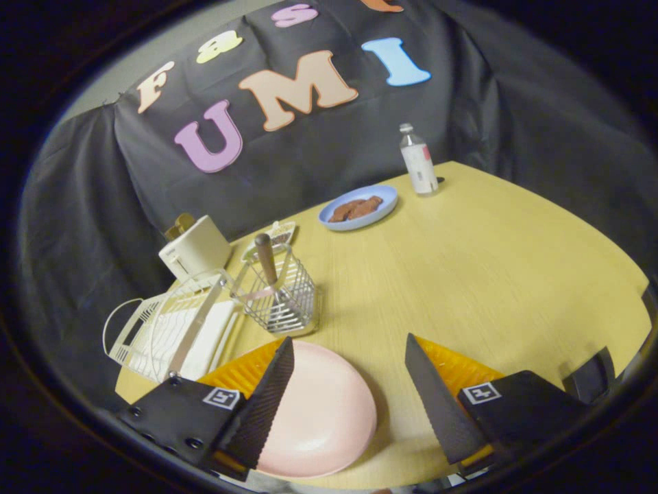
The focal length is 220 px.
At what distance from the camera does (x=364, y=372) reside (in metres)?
0.192

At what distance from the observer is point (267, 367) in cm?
9.9

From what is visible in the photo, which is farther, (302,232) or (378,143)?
(378,143)

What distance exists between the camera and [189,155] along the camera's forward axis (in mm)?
746

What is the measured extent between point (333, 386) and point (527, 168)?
98.2cm

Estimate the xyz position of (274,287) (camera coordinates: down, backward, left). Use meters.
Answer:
(0.048, -0.225, 0.057)

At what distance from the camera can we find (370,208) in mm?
482

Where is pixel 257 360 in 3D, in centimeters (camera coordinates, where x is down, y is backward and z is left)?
(7.2, -10.7, 4.3)

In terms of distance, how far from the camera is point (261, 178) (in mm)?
808

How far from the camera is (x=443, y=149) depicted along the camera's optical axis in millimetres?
618

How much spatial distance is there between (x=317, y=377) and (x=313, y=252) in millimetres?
288

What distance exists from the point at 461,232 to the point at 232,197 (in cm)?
84.6

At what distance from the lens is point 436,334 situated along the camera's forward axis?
0.194m

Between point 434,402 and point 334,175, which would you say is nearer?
point 434,402

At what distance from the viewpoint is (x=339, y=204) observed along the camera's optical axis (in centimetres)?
59.6

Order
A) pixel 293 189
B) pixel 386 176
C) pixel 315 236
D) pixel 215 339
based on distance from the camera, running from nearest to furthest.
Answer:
1. pixel 215 339
2. pixel 315 236
3. pixel 386 176
4. pixel 293 189

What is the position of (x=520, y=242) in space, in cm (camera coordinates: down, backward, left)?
(-1.1, -23.1, -26.7)

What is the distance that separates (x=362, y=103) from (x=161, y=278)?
1122 mm

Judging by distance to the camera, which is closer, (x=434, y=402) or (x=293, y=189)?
(x=434, y=402)

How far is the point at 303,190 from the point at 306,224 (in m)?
0.283

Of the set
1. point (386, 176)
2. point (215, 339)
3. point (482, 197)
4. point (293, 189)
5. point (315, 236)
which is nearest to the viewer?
point (215, 339)

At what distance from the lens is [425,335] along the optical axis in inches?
7.84

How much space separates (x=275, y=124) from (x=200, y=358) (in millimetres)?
818
